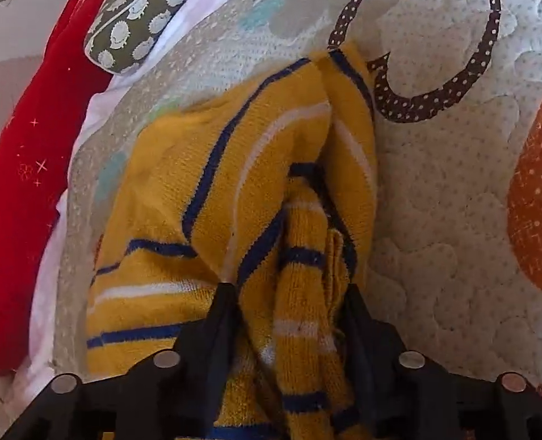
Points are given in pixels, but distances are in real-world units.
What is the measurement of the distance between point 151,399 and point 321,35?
20.1 cm

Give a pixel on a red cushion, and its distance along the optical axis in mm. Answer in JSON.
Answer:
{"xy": [24, 163], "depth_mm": 558}

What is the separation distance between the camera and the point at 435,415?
0.058m

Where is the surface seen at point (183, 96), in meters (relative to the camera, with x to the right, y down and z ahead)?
(-0.082, -0.114, 0.303)

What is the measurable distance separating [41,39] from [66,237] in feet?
5.454

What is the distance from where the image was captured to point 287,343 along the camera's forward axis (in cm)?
9.6

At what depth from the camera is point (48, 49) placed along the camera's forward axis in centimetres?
102.3

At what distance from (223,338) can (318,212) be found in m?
0.049

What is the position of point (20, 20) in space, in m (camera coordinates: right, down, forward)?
(-1.413, -1.074, 1.322)

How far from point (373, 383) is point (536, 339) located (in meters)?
0.060

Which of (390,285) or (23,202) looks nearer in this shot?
(390,285)

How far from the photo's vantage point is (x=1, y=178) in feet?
1.775

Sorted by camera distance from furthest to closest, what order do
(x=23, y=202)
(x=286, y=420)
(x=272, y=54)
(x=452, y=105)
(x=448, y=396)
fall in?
(x=23, y=202), (x=272, y=54), (x=452, y=105), (x=286, y=420), (x=448, y=396)

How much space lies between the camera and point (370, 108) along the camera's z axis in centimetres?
13.8

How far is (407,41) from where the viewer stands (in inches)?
5.72

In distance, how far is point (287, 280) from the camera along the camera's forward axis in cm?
10.3

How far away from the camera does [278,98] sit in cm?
12.1

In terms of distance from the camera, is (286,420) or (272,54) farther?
(272,54)
